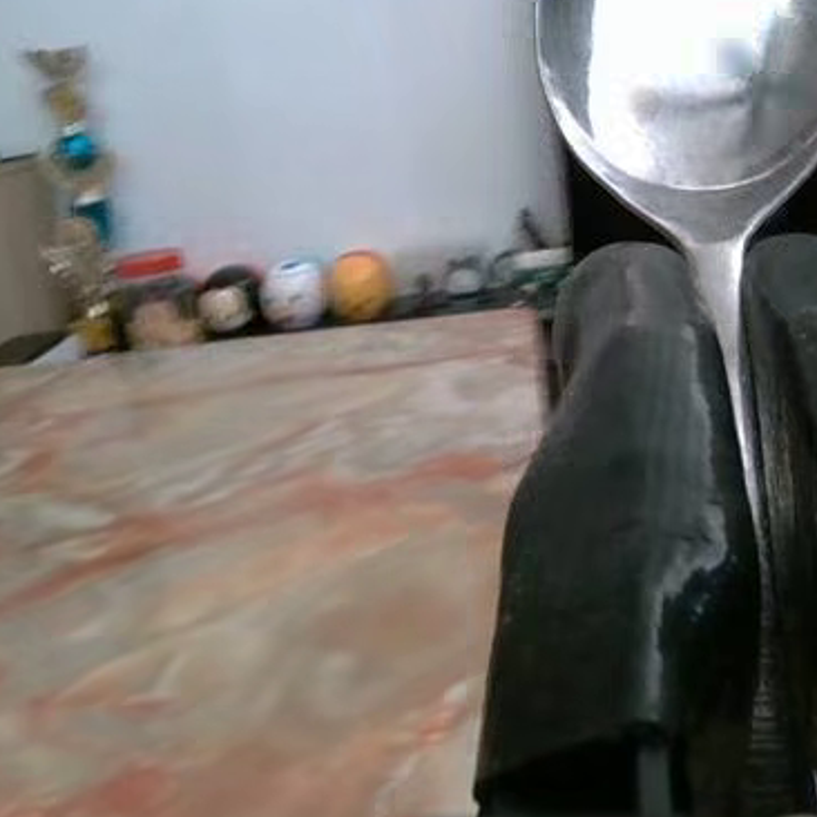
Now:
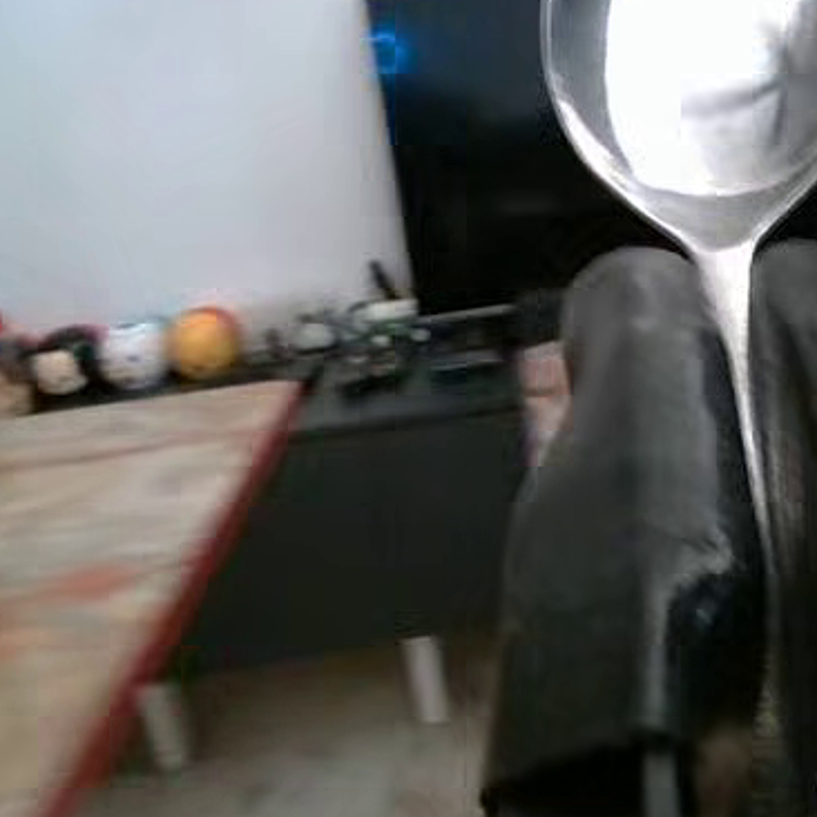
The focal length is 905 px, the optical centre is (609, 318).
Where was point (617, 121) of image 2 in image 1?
moved
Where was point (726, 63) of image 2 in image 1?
moved
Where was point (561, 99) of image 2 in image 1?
moved
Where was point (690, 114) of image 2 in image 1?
moved
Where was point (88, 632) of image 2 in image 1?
[478, 508]
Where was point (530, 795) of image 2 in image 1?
on the gripper
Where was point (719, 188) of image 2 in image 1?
moved
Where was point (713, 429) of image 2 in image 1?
on the gripper
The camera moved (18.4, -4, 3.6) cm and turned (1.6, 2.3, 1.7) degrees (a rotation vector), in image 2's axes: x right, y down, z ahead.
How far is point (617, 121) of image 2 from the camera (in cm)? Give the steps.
Same point in image 1: it moved, so can't triangulate
Estimated depth ≈ 11.3 cm
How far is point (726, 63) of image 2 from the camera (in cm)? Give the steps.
Same point in image 1: it moved, so can't triangulate
Estimated depth ≈ 11.1 cm
